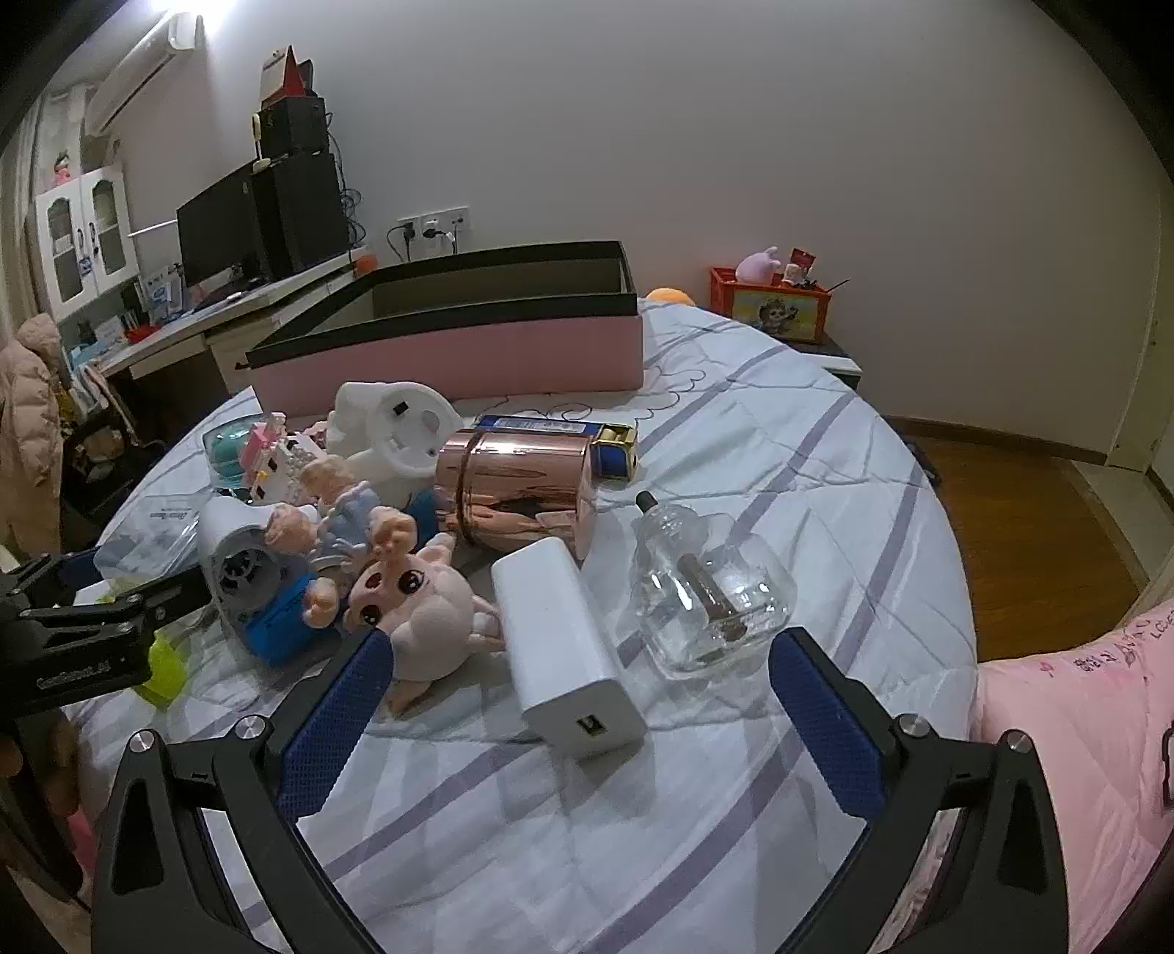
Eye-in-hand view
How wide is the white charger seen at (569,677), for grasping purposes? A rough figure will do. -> 23 mm.
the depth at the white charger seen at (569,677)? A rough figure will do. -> 92 mm.
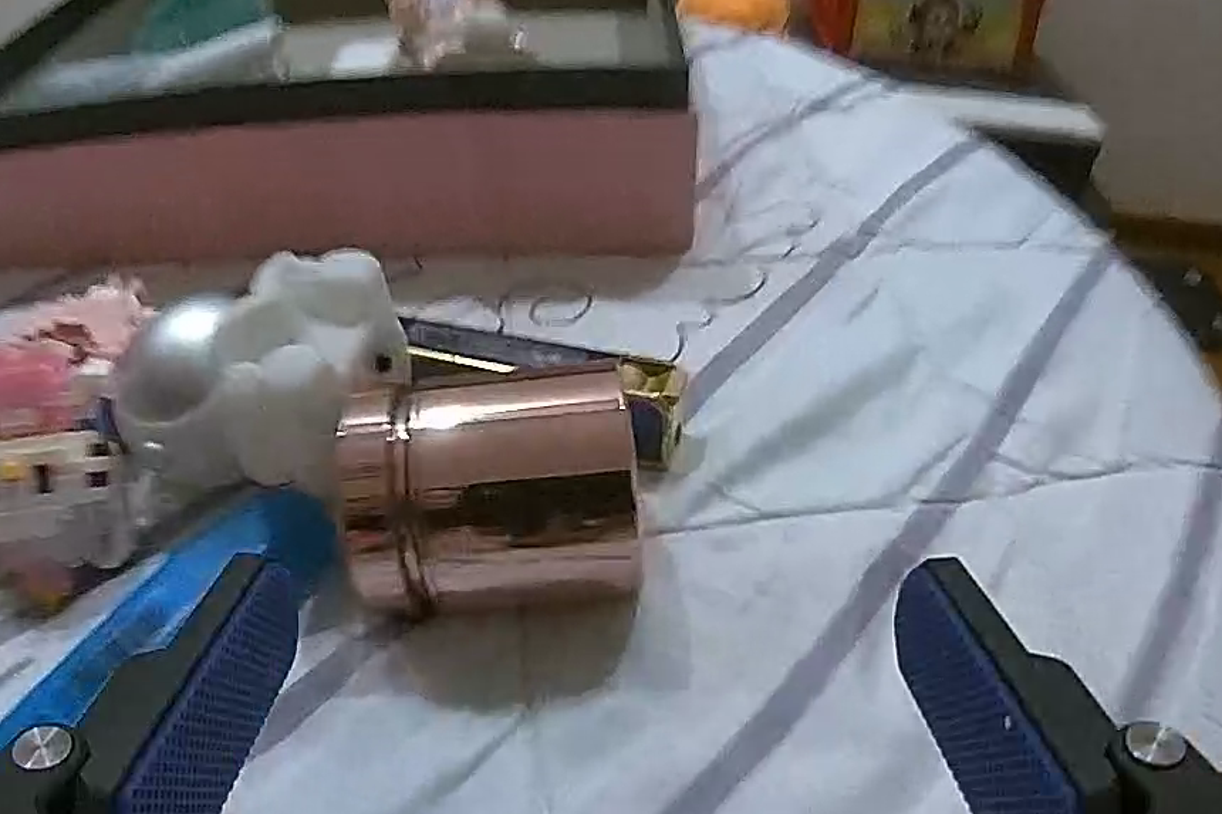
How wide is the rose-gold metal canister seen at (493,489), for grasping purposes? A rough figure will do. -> 50 mm.
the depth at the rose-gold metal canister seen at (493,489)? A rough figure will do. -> 144 mm.
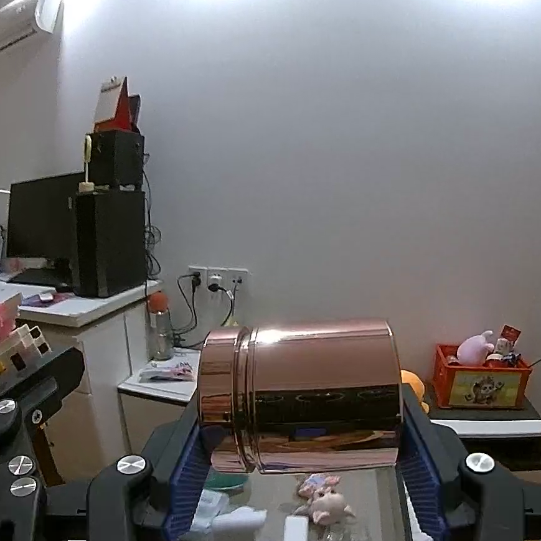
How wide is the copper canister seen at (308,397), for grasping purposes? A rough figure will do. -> 49 mm.
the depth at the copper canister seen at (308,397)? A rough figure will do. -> 87 mm.
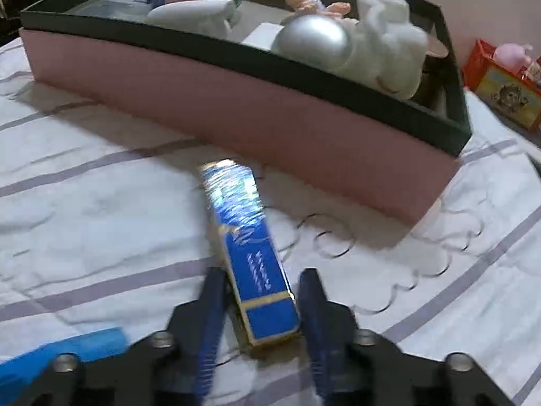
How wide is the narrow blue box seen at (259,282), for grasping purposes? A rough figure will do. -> 18 mm.
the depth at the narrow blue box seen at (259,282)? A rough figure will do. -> 109 mm.
